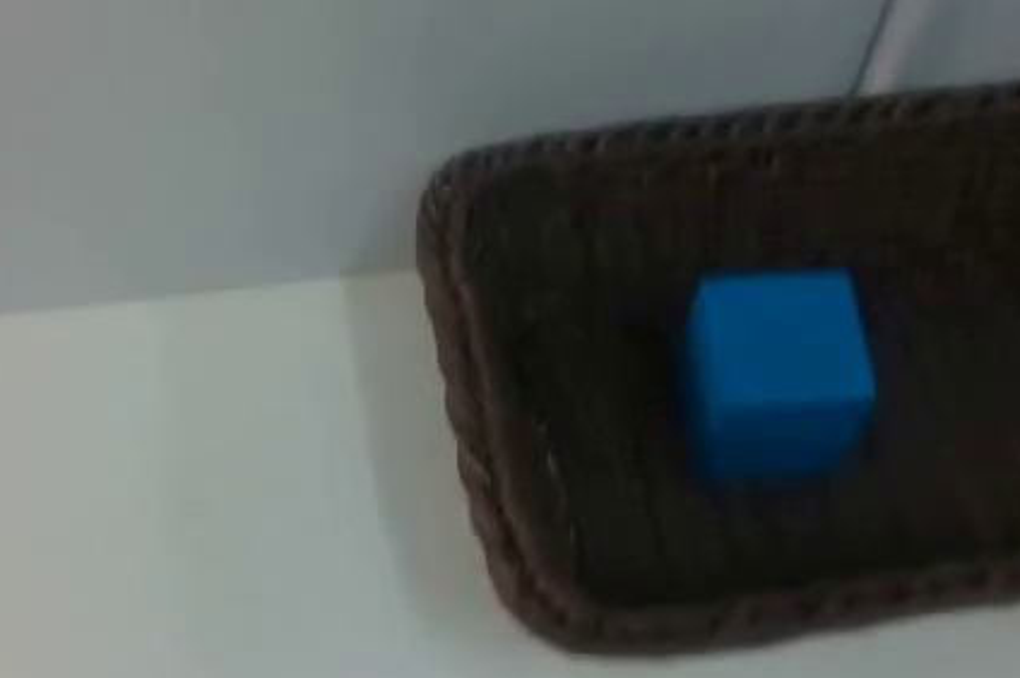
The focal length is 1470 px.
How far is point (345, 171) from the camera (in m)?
0.51
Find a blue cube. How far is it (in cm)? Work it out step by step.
Location: (778, 373)
Edge pixels: (774, 271), (784, 480)
Size in pixels = √((784 - 774)² + (480 - 271)²) = 209 px
True size ≈ 7.1 cm
Depth = focal length · true size / size in pixels = 1470 · 7.1 / 209 = 49.9 cm
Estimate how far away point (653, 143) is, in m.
0.50
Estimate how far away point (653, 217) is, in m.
0.52
